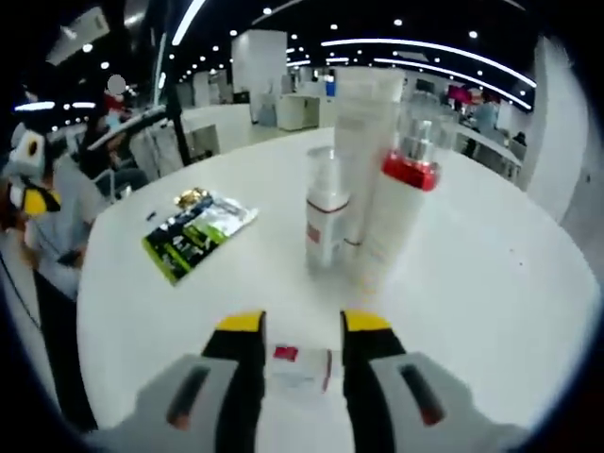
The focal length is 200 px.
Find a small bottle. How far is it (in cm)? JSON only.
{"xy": [327, 198], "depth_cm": 14.3}
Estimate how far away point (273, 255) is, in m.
0.226
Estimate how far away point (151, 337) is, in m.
0.130
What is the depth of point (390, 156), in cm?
11.1
